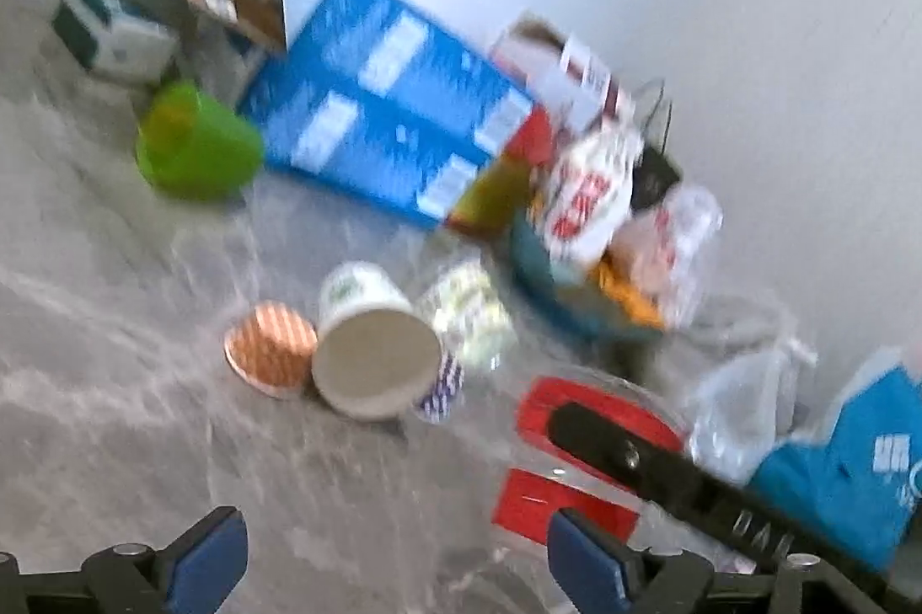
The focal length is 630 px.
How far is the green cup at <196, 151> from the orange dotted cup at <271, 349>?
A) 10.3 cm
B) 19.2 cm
B) 19.2 cm
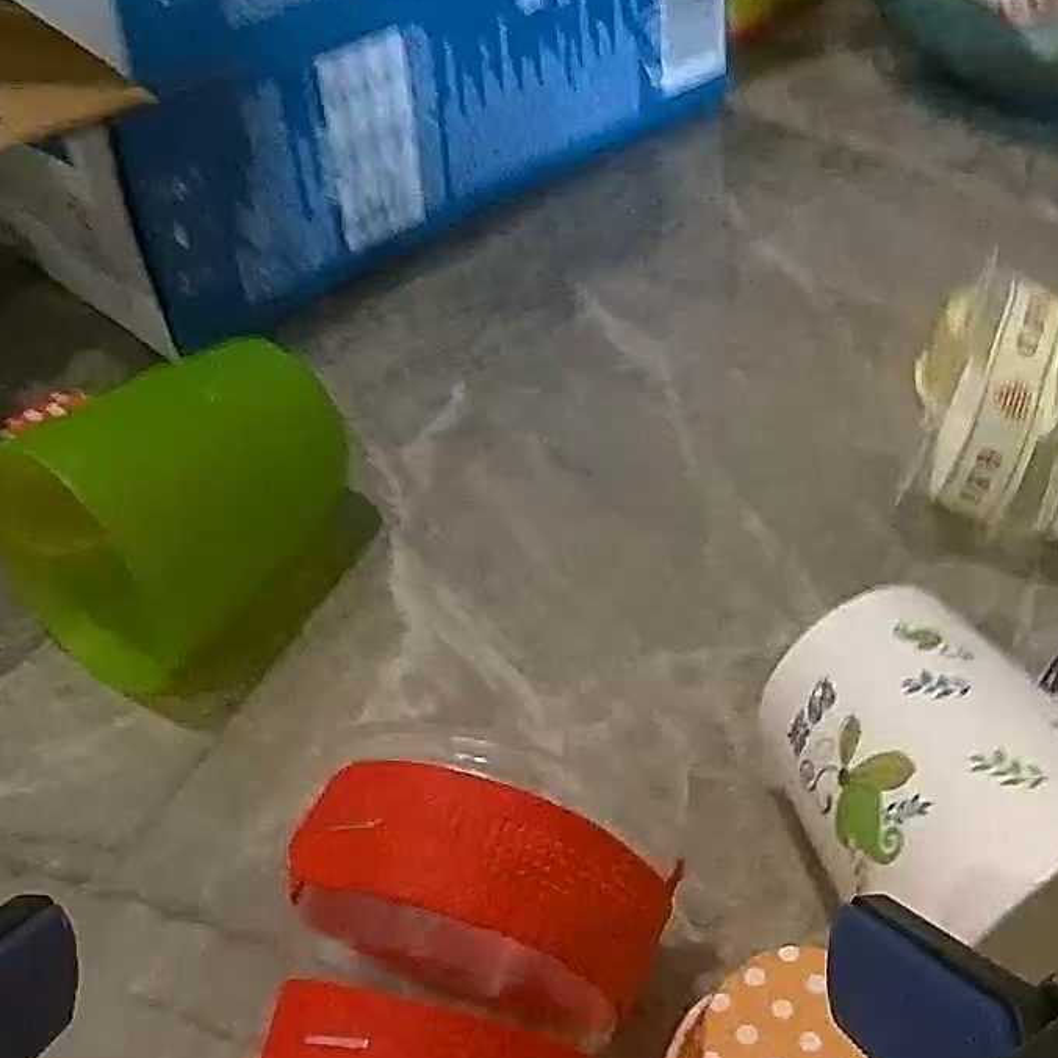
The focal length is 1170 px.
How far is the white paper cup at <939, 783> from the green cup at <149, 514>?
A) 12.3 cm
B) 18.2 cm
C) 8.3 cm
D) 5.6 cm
B) 18.2 cm
